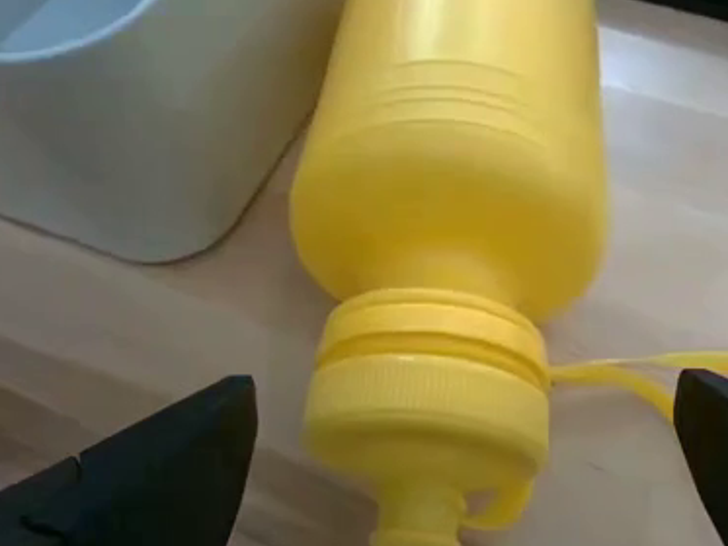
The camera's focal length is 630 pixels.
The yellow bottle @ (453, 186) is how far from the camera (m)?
0.119

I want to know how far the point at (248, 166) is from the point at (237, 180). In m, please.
0.006

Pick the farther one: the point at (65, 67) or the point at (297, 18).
point at (297, 18)

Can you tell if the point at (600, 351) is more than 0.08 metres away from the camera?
Yes.

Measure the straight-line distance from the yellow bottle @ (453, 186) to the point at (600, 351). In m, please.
0.077

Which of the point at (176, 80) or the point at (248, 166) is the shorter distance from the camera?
point at (176, 80)

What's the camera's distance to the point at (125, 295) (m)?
0.191

